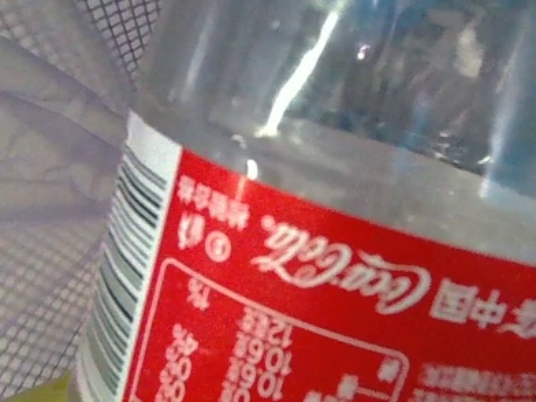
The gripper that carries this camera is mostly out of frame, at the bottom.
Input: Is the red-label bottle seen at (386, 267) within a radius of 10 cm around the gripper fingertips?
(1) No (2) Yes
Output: 2
